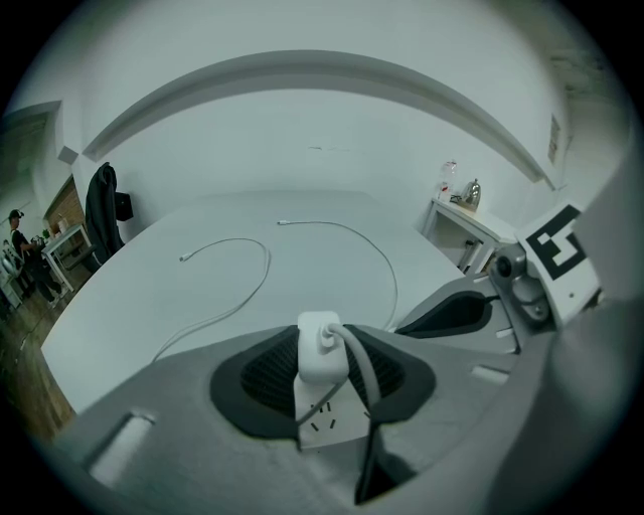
Q1. What's the range from the camera to the charger seen at [320, 346]? Measure in millimetres. Leave out the unit.
A1. 101

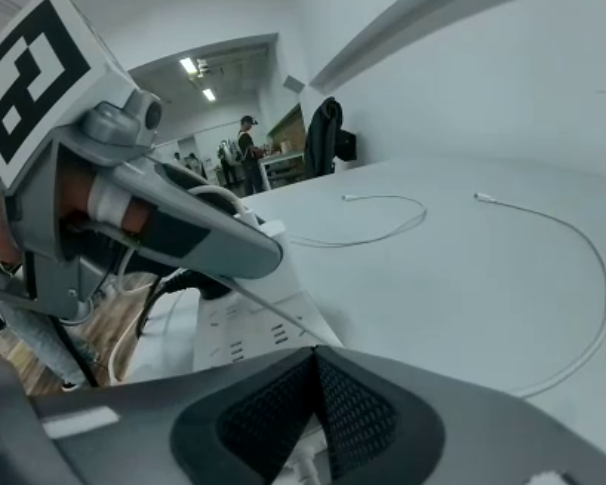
Q2. What's the range from the camera to the strip seen at [233, 327]? Measure in millimetres. Leave out the unit.
A2. 154

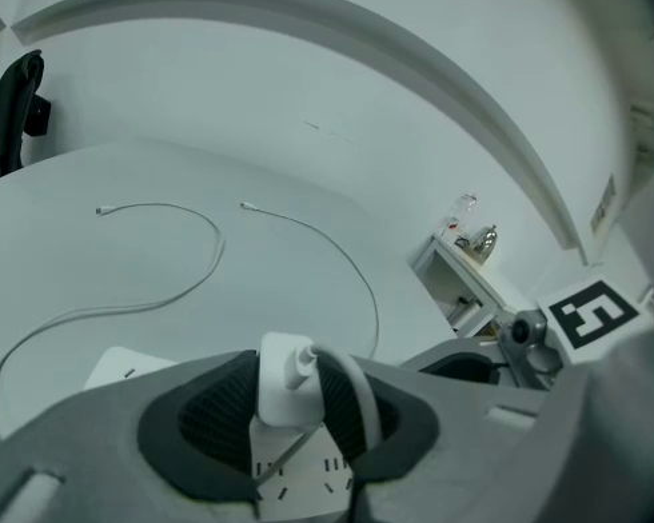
Q3. What's the range from the camera to the white charger seen at [283, 372]? Measure in millimetres. Leave out the unit.
A3. 91

